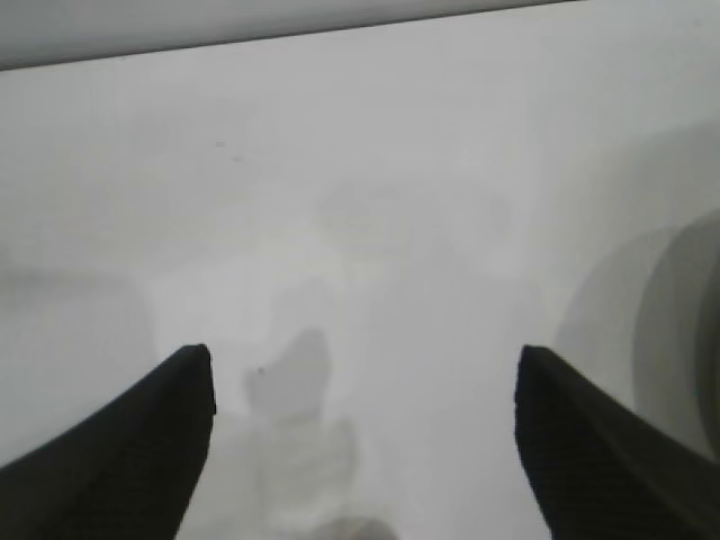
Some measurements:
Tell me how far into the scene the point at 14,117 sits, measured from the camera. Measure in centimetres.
Around 23.3 centimetres

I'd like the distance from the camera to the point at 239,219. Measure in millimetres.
Around 254 millimetres

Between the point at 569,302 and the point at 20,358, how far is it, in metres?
Around 0.250 metres

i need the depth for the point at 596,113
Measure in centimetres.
Around 34.3 centimetres

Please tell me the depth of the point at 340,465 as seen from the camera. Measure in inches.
Around 9.7 inches

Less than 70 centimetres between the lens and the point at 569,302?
Yep

